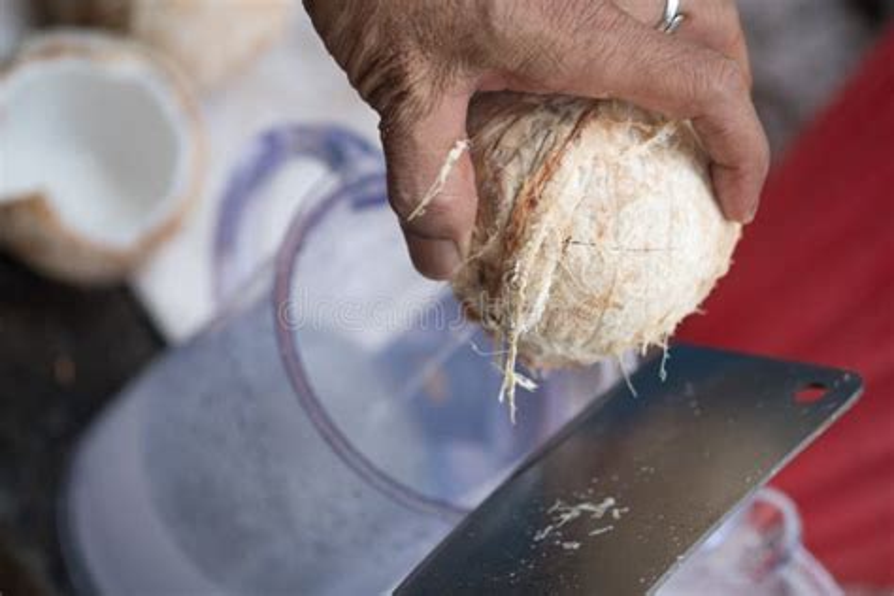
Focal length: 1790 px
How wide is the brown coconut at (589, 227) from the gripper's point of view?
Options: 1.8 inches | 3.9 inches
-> 3.9 inches
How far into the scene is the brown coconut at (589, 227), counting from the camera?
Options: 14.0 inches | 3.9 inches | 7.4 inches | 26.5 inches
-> 26.5 inches
